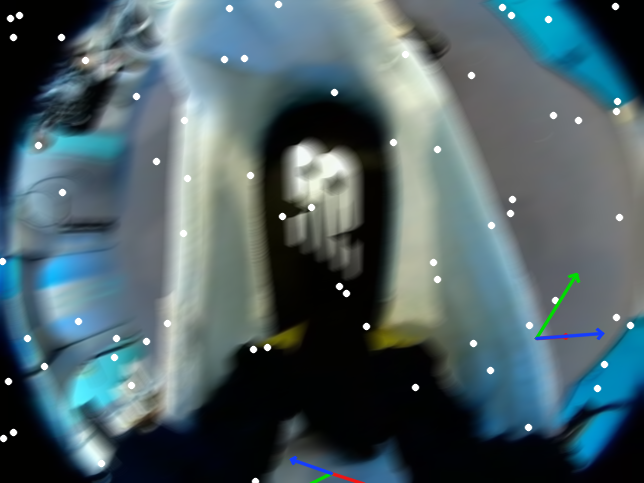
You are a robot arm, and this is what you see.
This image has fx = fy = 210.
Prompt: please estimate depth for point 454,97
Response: Maybe 10.5 centimetres.

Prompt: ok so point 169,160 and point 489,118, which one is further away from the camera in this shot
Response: Point 169,160 is more distant.

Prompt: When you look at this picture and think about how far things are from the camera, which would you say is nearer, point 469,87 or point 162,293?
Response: Point 469,87 is closer to the camera.

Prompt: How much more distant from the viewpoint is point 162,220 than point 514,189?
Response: Estimated 5.5 centimetres.

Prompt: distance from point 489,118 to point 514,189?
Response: roughly 5.4 centimetres

